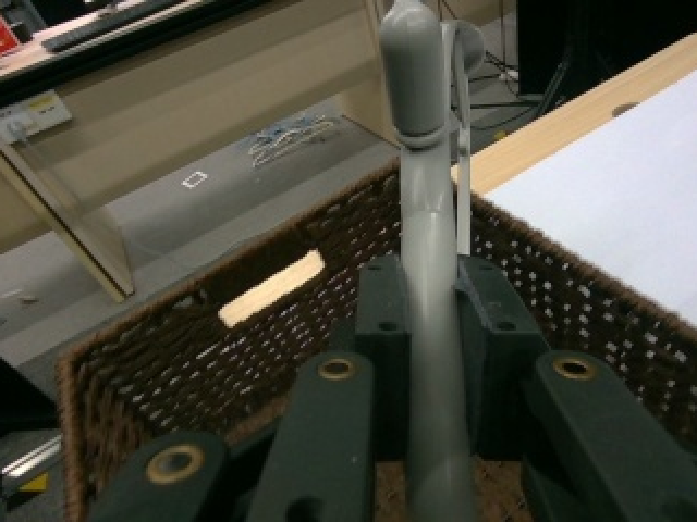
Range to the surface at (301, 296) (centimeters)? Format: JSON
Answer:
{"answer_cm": 34.9}
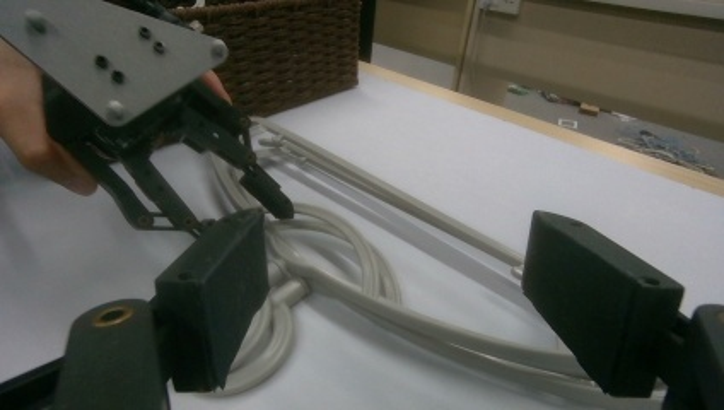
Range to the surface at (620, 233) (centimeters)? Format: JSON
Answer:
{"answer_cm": 29.6}
